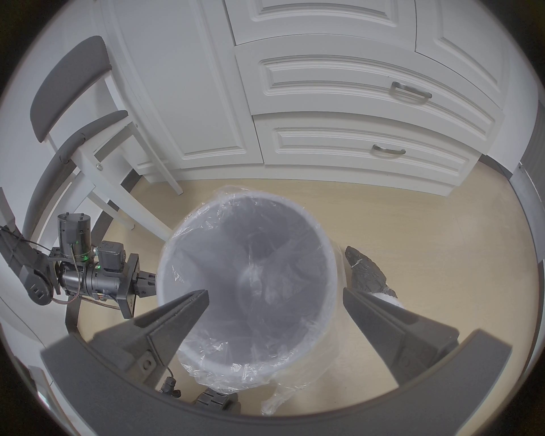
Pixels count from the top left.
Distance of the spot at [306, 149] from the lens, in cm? Close to 42.2 centimetres.
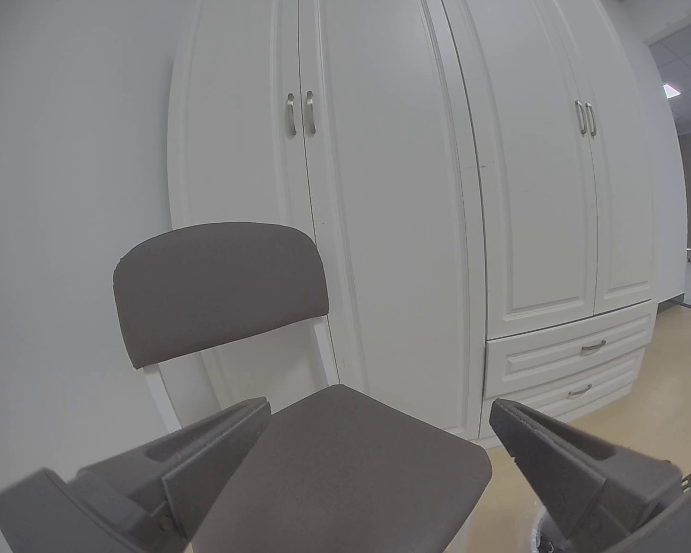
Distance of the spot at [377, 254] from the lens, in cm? Close to 55.7 centimetres.
